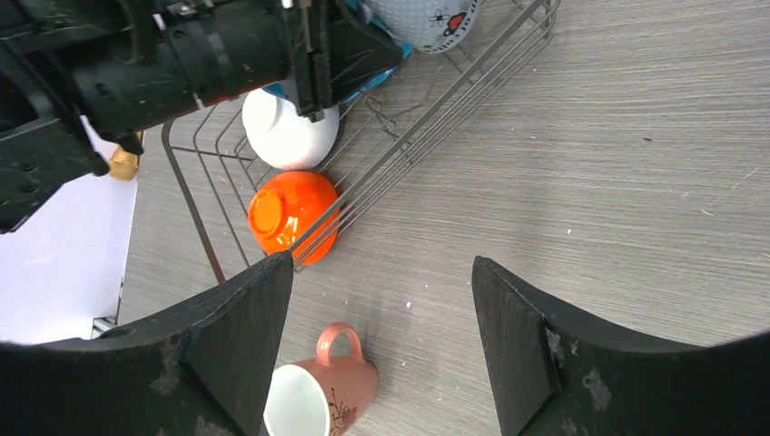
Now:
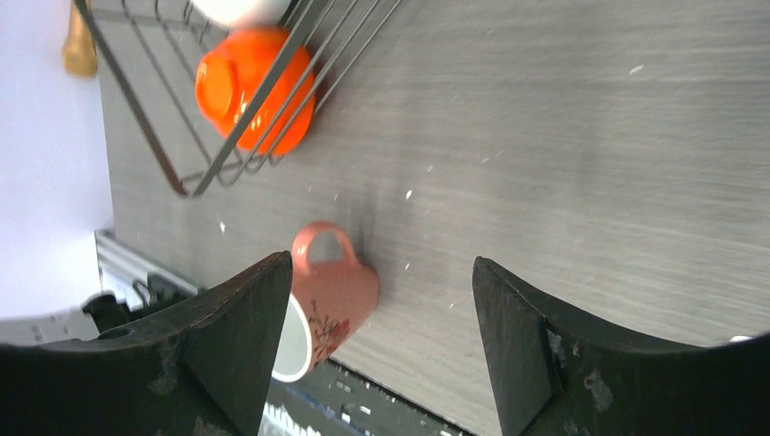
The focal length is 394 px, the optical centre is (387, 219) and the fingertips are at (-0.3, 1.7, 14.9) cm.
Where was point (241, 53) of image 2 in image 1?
[288, 190]
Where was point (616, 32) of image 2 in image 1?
[554, 206]
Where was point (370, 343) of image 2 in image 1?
[365, 434]
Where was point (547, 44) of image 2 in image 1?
[510, 208]
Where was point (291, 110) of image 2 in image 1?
[319, 231]
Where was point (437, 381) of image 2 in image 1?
out of view
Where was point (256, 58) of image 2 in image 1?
[298, 194]
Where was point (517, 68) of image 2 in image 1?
[491, 221]
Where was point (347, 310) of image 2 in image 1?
[355, 399]
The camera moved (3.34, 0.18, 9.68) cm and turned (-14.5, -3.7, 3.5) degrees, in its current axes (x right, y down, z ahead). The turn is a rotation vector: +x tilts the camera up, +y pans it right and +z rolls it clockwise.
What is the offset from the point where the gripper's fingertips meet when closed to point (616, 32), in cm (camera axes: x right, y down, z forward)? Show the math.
In image 1: (554, 206)
Lens distortion: small
Without the rotation = (554, 206) rotated by (14.5, 3.7, -3.5) degrees = (589, 89)
Shift in y = 89 − 32 = 57 px
Pixels from centre = 89 − 219 = -130 px
Depth = (focal length × move down − pixels from centre × move ahead) / shift = (394 × 0.18 − (-130) × 9.68) / 57 = (70.92 − (-1258.4)) / 57 = 1329.32 / 57 = 23.3 cm
Right of the camera ≈ 13.7 cm
Down from the camera ≈ -11.2 cm
From the fingertips = (right, down, depth) − fingertips = (13.7, -11.2, 23.3) − (-0.3, 1.7, 14.9) = (14.0, -12.9, 8.4) cm
Is that point where the fingertips would close? no
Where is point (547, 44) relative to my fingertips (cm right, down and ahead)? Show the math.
In image 1: (510, 208)
Lens distortion: small
Without the rotation = (510, 208) rotated by (14.5, 3.7, -3.5) degrees = (541, 95)
Shift in y = 95 − 44 = 51 px
Pixels from centre = 95 − 219 = -124 px
Depth = (focal length × move down − pixels from centre × move ahead) / shift = (394 × 0.18 − (-124) × 9.68) / 51 = (70.92 − (-1200.32)) / 51 = 1271.24 / 51 = 24.9 cm
Right of the camera = (x − centre x) × depth / focal length = (547 − 387) × 24.9 / 394 = 10.1 cm
Down from the camera = (y − centre y) × depth / focal length = (44 − 219) × 24.9 / 394 = -11.1 cm
From the fingertips = (right, down, depth) − fingertips = (10.1, -11.1, 24.9) − (-0.3, 1.7, 14.9) = (10.4, -12.8, 10.0) cm
Is that point where the fingertips would close? no
